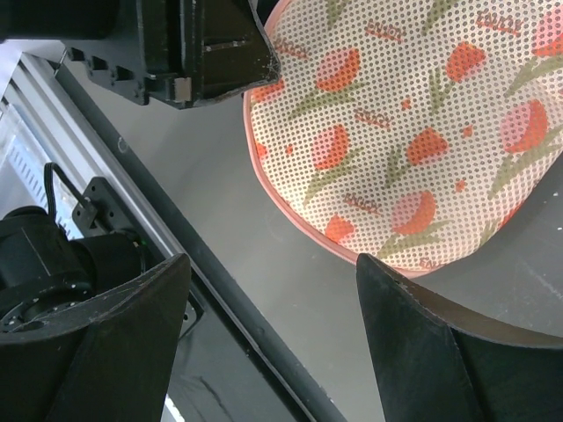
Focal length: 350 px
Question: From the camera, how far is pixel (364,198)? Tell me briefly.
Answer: Around 219 millimetres.

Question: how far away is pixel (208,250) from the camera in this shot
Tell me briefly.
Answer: Approximately 339 millimetres.

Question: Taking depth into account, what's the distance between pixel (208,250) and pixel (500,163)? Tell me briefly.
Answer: approx 253 millimetres

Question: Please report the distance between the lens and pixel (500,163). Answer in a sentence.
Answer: The camera is 190 millimetres from pixel (500,163).

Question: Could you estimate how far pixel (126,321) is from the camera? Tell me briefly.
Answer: Somewhere near 85 millimetres.

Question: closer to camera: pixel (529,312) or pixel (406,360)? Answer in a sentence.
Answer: Pixel (406,360) is the nearer one.

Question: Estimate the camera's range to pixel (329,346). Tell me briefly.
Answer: Looks like 286 millimetres.

